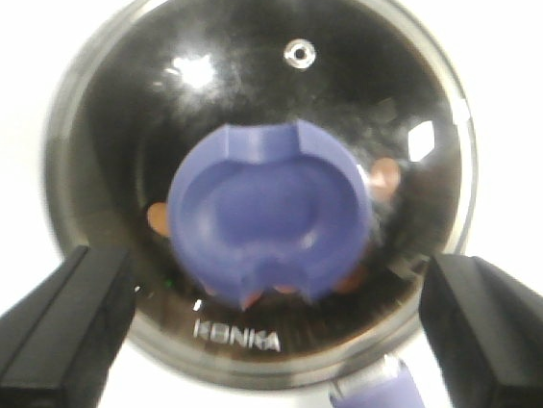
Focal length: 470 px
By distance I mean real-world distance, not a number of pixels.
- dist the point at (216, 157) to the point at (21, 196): 19.2 cm
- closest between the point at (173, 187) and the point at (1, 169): the point at (173, 187)
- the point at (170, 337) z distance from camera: 20.7 cm
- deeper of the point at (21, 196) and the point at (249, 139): the point at (21, 196)
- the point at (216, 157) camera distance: 14.2 cm
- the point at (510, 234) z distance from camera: 28.8 cm
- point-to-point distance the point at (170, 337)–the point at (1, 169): 15.6 cm
